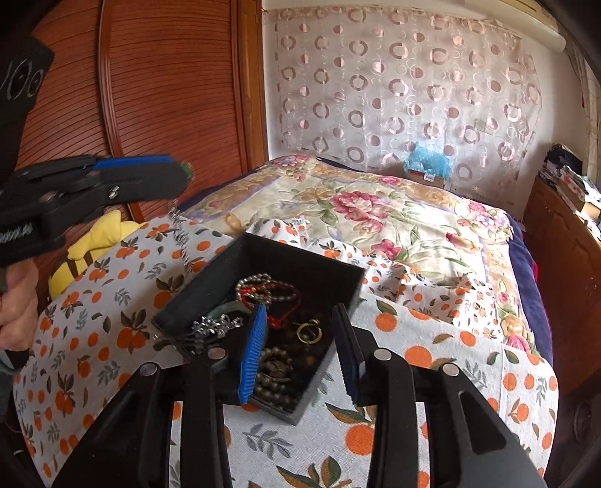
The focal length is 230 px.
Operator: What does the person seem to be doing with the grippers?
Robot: Sorting or handling jewelry
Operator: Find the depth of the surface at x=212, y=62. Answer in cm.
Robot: 75.6 centimetres
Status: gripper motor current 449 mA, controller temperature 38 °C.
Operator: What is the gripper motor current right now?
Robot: The gripper motor current is 449 mA.
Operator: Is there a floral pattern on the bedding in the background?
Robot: Yes, it has flowers
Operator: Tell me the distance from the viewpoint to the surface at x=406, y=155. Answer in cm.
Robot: 161.7 centimetres
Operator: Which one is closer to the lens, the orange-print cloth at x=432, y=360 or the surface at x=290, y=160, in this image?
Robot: the orange-print cloth at x=432, y=360
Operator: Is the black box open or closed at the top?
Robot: Open
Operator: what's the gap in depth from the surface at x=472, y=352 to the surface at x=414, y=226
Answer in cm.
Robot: 66.8 centimetres
